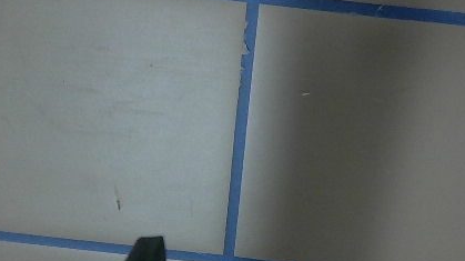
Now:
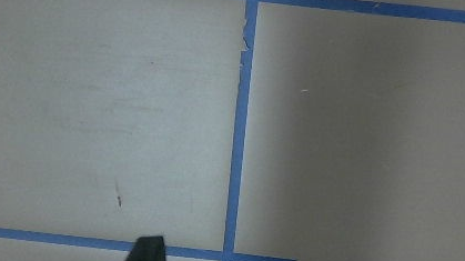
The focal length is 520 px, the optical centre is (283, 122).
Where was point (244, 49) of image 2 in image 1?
[245, 52]
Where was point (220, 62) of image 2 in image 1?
[220, 65]
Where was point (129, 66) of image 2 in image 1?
[128, 68]
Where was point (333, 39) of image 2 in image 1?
[335, 42]
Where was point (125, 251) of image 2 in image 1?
[125, 254]
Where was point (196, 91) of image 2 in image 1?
[196, 94]
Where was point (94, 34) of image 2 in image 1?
[93, 37]
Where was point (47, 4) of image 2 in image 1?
[44, 6]
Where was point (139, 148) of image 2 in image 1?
[138, 151]
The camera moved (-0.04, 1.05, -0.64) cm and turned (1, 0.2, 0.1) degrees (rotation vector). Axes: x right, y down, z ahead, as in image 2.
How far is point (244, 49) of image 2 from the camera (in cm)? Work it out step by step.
Match in image 1: (245, 52)
Lens distortion: small
With the camera's turn undone = (245, 52) rotated by (-1, -0.2, -0.1) degrees = (243, 61)
Shift in y = 61 − 49 = 12 px
Pixels from centre = 61 − 122 = -61 px
Depth = (focal length × move down − pixels from centre × move ahead) / shift = (520 × 1.05 − (-61) × (-0.64)) / 12 = (546 − 39.04) / 12 = 506.96 / 12 = 42.2 cm
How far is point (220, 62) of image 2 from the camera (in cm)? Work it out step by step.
Match in image 1: (220, 65)
Lens distortion: small
With the camera's turn undone = (220, 65) rotated by (-1, -0.2, -0.1) degrees = (218, 74)
Shift in y = 74 − 62 = 12 px
Pixels from centre = 74 − 122 = -48 px
Depth = (focal length × move down − pixels from centre × move ahead) / shift = (520 × 1.05 − (-48) × (-0.64)) / 12 = (546 − 30.72) / 12 = 515.28 / 12 = 42.9 cm
